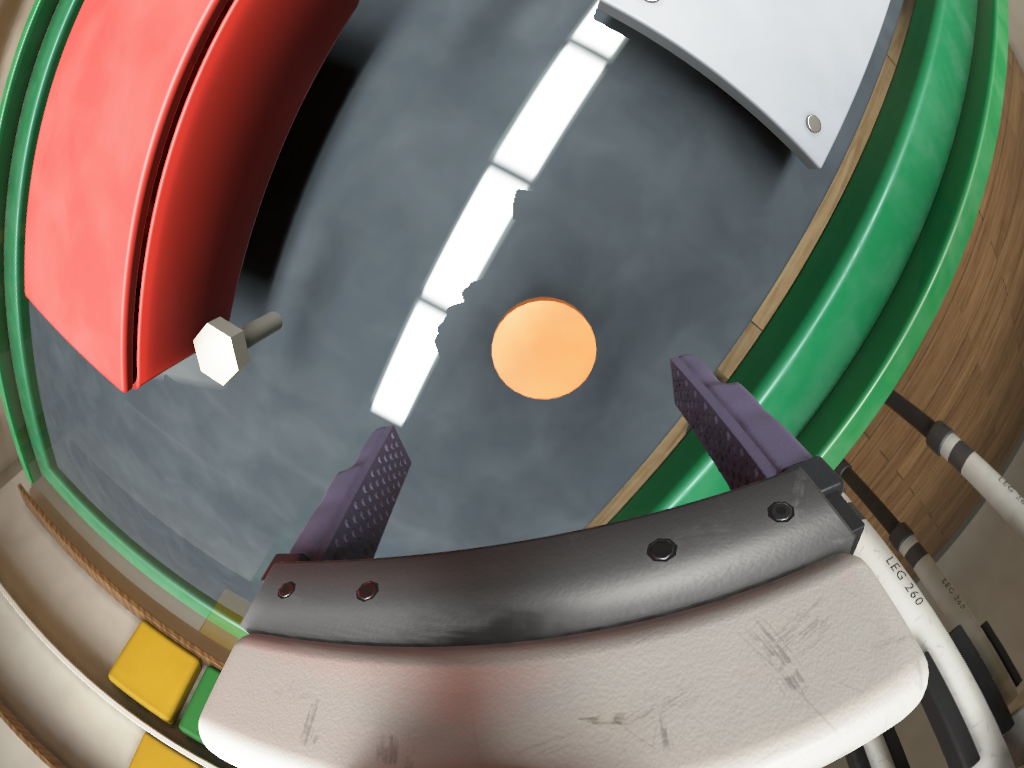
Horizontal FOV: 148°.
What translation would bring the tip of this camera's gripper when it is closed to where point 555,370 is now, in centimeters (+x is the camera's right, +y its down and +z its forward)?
(1.4, -1.9, 4.6)

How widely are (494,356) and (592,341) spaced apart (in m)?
0.049

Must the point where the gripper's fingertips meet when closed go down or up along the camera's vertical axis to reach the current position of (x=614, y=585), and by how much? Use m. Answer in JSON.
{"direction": "down", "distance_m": 0.017}

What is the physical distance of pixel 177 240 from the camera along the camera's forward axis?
0.392ft

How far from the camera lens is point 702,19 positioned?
0.378 ft

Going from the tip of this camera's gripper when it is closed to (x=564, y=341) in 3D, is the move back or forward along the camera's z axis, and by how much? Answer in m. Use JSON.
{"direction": "forward", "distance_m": 0.040}

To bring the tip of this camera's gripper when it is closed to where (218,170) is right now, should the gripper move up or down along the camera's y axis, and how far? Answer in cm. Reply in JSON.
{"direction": "up", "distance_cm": 10.5}

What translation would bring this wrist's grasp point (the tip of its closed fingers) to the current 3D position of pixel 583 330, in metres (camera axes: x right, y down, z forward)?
(0.027, -0.038, 0.037)

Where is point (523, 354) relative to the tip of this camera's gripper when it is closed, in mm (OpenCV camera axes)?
(-2, -27, 43)

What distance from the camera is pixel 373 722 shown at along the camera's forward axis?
0.036 metres

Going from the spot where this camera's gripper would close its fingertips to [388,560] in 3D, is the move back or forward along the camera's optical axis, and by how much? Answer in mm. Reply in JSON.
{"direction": "back", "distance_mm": 85}

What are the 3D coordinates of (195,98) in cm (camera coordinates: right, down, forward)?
(-11.5, -10.4, 8.3)

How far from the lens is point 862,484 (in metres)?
0.685

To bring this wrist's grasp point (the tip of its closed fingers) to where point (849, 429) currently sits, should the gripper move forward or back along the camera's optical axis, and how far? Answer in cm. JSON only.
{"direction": "forward", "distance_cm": 5.9}

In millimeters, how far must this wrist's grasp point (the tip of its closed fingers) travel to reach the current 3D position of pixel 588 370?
58

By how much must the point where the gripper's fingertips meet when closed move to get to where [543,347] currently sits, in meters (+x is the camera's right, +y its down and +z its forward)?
(0.007, -0.030, 0.041)

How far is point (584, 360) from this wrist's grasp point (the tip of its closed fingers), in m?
0.057

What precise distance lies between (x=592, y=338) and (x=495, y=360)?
0.162 ft

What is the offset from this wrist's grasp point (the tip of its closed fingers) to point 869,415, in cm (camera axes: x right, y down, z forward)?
(25.4, 1.1, 5.4)

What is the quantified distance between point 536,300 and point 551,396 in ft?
0.166
